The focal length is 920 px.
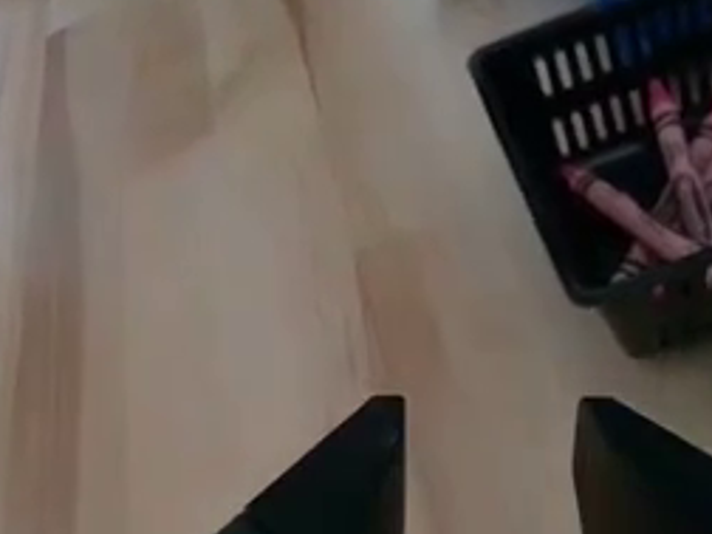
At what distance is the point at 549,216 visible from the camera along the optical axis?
0.243 metres

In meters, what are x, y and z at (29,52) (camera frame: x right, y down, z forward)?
(-0.182, -0.120, 0.527)

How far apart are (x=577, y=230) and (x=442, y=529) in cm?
10.7

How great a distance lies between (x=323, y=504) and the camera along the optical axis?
76mm

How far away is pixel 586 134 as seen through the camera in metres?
0.309

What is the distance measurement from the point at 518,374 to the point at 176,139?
21.4 centimetres

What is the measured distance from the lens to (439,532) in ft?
0.826

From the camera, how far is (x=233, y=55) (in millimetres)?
450

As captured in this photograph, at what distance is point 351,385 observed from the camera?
296mm

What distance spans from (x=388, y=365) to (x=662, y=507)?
0.220 metres

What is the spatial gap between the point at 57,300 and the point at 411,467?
180 mm

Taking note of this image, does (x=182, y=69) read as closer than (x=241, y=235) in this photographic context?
No

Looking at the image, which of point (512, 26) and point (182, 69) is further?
point (182, 69)

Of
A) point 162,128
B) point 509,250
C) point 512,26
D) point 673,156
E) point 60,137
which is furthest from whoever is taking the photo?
point 60,137

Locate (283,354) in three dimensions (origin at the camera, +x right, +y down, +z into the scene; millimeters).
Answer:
(-24, 30, 314)

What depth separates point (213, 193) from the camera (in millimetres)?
385

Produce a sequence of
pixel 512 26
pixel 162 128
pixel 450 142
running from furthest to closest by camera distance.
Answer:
pixel 162 128 → pixel 512 26 → pixel 450 142

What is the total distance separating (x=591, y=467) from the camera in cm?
9.6

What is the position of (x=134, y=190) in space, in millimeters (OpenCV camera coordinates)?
(-96, -33, 406)

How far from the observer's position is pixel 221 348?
326mm

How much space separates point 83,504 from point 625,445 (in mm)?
252

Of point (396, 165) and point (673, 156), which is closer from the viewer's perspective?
point (673, 156)

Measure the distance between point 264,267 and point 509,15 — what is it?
155 millimetres
